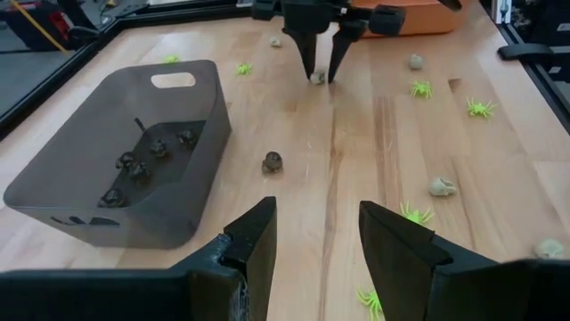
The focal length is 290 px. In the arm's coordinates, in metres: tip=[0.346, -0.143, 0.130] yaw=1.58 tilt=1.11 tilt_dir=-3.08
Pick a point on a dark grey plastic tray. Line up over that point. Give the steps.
Dark grey plastic tray: pixel (134, 112)
Where the gripper would land: (319, 318)
Offset right in the picture ≈ -0.218 m
Offset up in the picture ≈ 0.235 m
Picture right, in the arm's axes = (cos(yaw), sin(yaw)) = (cos(1.58), sin(1.58)) = (-0.009, 1.000)
Picture up, in the arm's axes = (-sin(yaw), cos(yaw)) = (-1.000, -0.009)
Move = offset right × picture right + offset up × picture up = -0.218 × (-0.009, 1.000) + 0.235 × (-1.000, -0.009) = (-0.233, -0.220) m
Target = tip + move = (0.346, -0.143) + (-0.233, -0.220) = (0.113, -0.363) m
Distance to move = √((-0.233)² + (-0.220)²) = 0.320 m
Lined up already (within 0.02 m)? 0.320 ≥ 0.02, so no
